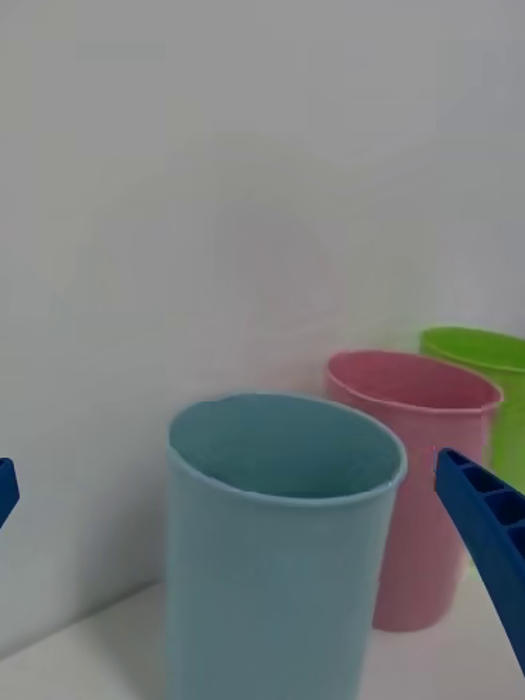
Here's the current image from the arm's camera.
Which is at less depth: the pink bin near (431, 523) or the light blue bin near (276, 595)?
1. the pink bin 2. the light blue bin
2
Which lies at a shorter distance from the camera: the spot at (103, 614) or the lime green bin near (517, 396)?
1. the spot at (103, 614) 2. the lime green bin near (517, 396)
1
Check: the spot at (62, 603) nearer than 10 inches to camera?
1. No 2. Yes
1
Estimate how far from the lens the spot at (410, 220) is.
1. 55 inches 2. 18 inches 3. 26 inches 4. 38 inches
3
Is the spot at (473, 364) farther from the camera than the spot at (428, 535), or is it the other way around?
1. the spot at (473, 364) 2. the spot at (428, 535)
1
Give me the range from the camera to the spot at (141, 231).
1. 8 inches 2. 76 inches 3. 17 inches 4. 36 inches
3
